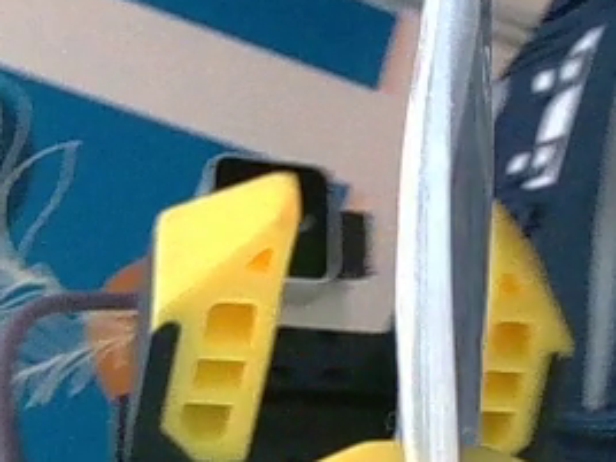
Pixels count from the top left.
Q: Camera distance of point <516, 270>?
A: About 20.0 centimeters from the camera.
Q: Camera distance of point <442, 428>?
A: About 7.6 centimeters from the camera.
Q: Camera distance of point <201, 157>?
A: About 87.5 centimeters from the camera.
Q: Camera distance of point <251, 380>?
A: About 20.1 centimeters from the camera.
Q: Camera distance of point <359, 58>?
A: About 94.0 centimeters from the camera.
